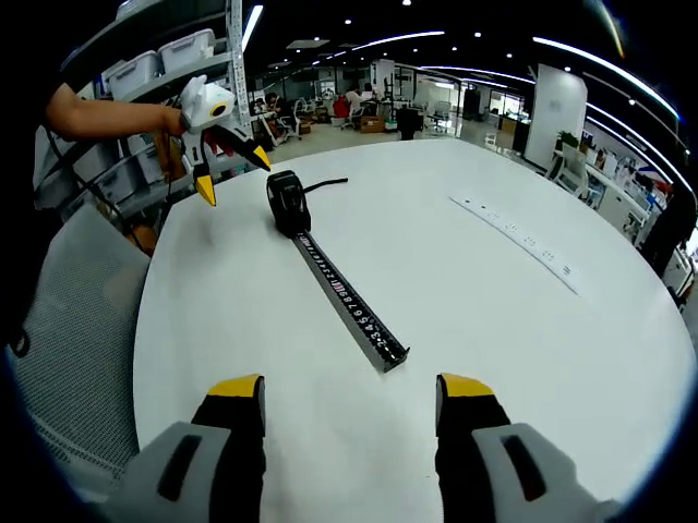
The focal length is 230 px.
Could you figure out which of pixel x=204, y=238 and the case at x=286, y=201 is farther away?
pixel x=204, y=238
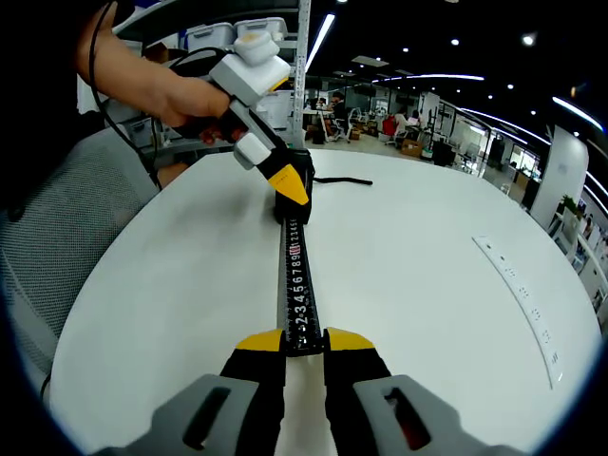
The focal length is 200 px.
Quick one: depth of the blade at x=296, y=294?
5.7 inches
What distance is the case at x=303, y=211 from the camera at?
9.3 inches
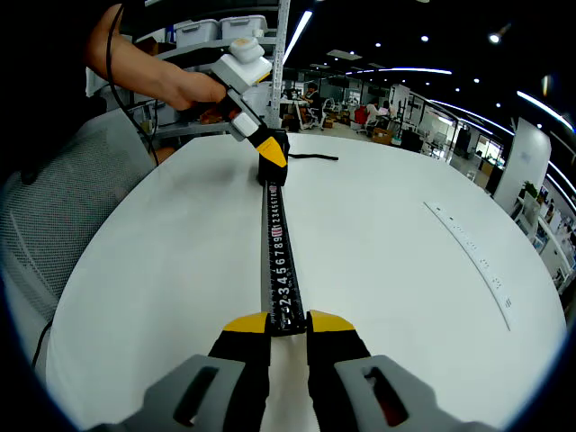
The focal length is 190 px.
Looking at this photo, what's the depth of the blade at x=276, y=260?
6.5 inches
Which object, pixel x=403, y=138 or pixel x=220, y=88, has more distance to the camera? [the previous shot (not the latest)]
pixel x=403, y=138
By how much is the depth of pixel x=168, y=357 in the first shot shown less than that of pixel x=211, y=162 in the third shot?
7.4 inches
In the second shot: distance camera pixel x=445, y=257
8.3 inches
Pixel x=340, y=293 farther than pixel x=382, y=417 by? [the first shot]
3.1 inches
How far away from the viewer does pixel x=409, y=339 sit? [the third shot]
4.6 inches
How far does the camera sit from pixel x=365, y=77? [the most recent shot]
181.4 inches
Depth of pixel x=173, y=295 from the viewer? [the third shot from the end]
9.8 inches
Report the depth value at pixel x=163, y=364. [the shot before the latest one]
3.9 inches
